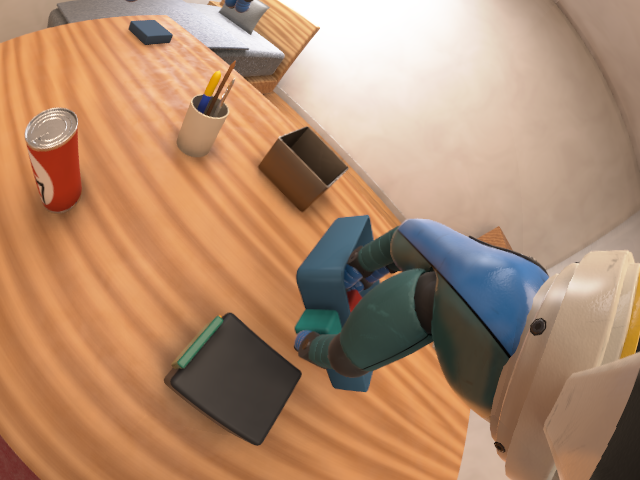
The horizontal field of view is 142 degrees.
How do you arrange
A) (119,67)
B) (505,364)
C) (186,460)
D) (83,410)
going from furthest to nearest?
(119,67) → (186,460) → (83,410) → (505,364)

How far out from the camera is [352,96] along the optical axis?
2.08 meters

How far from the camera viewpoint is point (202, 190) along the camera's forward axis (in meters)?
0.38

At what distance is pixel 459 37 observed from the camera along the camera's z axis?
4.606ft

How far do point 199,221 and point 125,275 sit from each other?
0.455 feet

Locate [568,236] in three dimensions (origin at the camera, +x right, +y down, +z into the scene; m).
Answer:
(2.531, -0.036, 1.769)

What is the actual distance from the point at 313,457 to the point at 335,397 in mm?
104

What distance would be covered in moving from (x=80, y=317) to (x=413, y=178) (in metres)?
2.47

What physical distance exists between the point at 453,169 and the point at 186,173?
2266 mm

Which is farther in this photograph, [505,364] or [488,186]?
[488,186]

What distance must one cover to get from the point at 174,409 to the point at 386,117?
237.5cm

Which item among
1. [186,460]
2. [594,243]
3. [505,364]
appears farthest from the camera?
[594,243]

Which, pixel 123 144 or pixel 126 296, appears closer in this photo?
pixel 126 296

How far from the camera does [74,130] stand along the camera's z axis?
16.4cm

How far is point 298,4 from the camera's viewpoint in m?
1.70

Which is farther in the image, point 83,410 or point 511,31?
point 511,31

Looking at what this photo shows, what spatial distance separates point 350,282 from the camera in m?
0.17

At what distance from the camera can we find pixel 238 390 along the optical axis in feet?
0.65

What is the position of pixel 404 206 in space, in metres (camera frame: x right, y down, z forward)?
(0.843, -0.334, 2.472)

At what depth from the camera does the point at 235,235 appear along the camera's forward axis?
0.39m

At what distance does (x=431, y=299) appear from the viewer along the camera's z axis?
0.248ft

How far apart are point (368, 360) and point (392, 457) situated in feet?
1.47

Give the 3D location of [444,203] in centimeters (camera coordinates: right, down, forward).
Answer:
(119.4, -35.0, 227.0)
